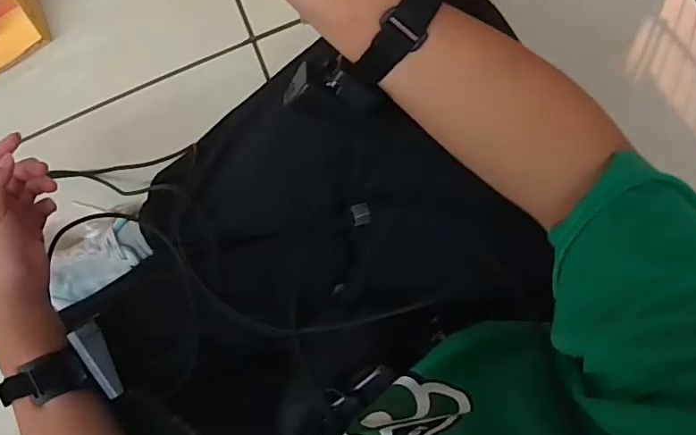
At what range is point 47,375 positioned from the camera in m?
0.382

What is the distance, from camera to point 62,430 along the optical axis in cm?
37.2

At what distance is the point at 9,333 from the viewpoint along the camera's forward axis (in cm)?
38.2

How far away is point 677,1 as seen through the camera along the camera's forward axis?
0.603 m

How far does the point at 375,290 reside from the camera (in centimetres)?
48.9

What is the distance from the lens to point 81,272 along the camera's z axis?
0.572 metres
